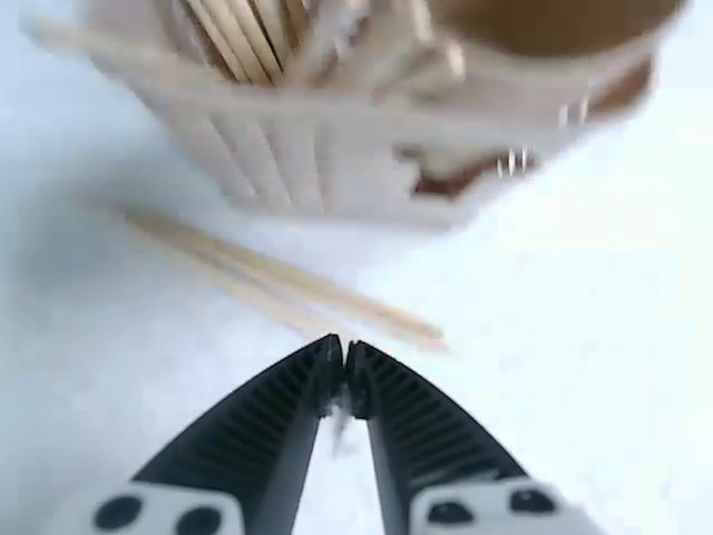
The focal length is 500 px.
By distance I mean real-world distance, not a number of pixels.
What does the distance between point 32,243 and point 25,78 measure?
0.100 m

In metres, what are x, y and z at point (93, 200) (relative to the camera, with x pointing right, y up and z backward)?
(-0.154, 0.038, -0.283)

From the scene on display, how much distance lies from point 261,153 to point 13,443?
8.46 inches

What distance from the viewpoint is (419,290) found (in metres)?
0.280

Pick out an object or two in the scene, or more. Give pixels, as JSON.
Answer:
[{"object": "basket", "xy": [335, 156]}, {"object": "brown paper cup", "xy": [546, 22]}]

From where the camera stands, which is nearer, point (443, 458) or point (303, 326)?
point (443, 458)

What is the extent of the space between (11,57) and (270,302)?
0.213 m

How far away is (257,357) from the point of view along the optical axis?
0.274 meters

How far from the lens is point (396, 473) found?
88 mm

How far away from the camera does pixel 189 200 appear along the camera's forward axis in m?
0.285

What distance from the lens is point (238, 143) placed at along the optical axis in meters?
0.174

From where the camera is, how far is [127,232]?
281 mm

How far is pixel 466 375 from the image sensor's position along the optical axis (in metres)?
0.275

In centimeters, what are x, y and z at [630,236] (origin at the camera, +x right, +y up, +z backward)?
(14.9, 1.8, -28.6)

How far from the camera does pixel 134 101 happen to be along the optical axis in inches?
11.54

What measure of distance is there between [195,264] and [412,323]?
125 mm

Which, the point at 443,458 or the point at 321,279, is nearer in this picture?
the point at 443,458
